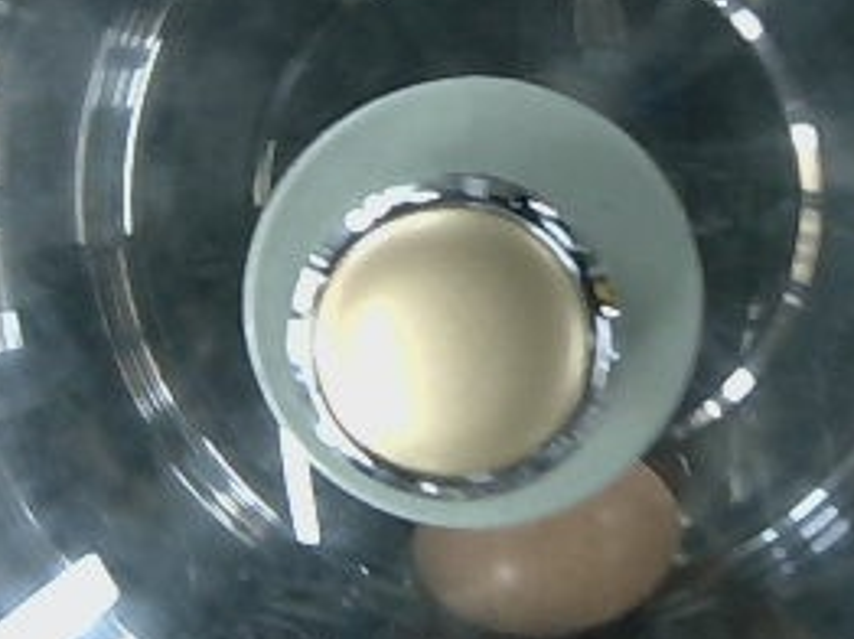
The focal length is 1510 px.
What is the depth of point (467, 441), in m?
0.199
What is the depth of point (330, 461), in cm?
21.4
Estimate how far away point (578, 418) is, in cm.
20.3
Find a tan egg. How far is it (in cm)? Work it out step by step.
Position in the image: (549, 552)
Opposite edges: (437, 600), (680, 527)
Size in pixels = sqrt((680 - 437)^2 + (600 - 527)^2) = 254 px
Real size: about 5.5 cm
Depth = focal length * real size / size in pixels = 1510 * 5.5 / 254 = 32.7 cm
